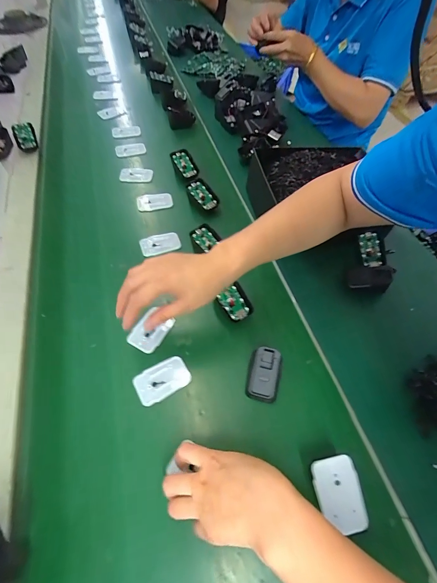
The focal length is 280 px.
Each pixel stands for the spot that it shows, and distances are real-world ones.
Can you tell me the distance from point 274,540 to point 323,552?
3.2 centimetres

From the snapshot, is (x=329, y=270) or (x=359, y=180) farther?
(x=329, y=270)

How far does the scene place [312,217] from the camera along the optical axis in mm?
353

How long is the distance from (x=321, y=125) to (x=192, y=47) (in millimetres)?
575

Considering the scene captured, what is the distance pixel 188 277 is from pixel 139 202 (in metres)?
0.341

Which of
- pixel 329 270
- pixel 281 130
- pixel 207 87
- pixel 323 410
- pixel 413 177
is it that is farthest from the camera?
pixel 207 87

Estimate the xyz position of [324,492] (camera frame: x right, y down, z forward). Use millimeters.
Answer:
(109, 207, 293)

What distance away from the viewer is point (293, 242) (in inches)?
14.22

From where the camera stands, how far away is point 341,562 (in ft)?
0.619

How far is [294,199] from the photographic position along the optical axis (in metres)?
0.356

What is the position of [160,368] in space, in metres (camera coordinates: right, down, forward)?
(-0.080, 0.106, 0.391)

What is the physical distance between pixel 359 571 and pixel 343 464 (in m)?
0.124

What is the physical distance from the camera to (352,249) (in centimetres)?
50.1

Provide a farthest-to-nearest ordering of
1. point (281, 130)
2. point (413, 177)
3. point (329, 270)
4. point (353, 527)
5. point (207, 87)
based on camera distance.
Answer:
point (207, 87) → point (281, 130) → point (329, 270) → point (353, 527) → point (413, 177)

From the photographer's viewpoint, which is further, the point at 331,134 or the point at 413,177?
the point at 331,134

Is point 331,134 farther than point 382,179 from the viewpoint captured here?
Yes

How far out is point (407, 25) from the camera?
2.055 feet

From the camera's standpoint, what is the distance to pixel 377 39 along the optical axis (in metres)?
0.670

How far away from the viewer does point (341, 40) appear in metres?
0.746

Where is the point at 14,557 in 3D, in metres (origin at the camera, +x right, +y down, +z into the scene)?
(-0.195, 0.254, 0.271)

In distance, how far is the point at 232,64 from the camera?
940mm

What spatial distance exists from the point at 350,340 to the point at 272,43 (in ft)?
2.488

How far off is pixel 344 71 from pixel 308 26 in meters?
0.261
